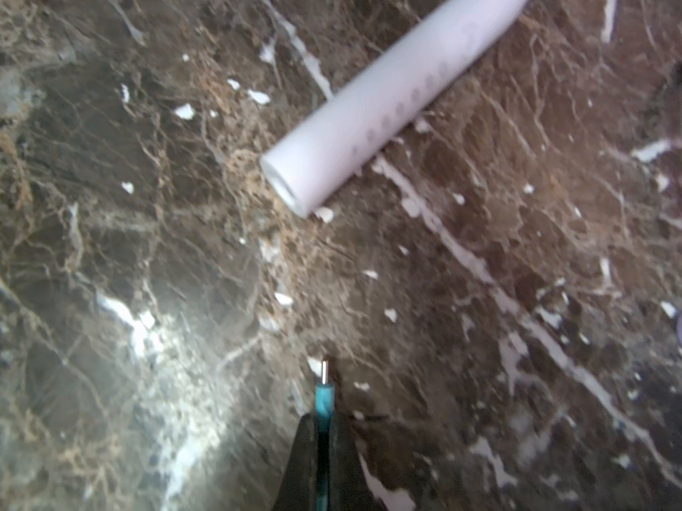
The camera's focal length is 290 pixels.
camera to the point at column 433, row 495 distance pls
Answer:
About 10.2 cm.
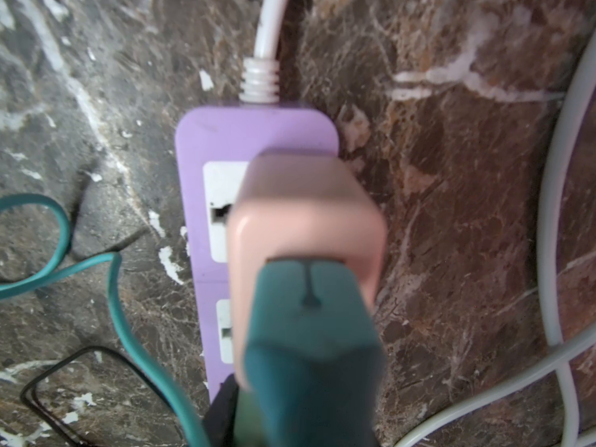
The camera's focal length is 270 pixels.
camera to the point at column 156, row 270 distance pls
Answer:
About 12.8 cm.
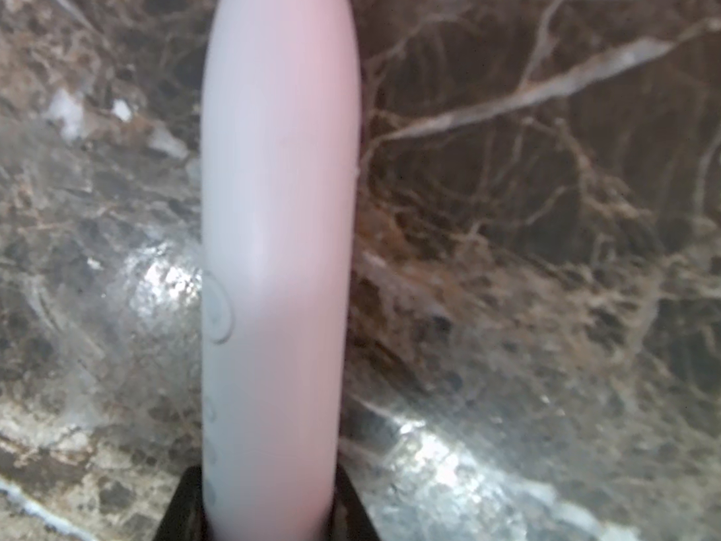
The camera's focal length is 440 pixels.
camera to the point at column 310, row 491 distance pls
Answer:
About 7.0 cm.
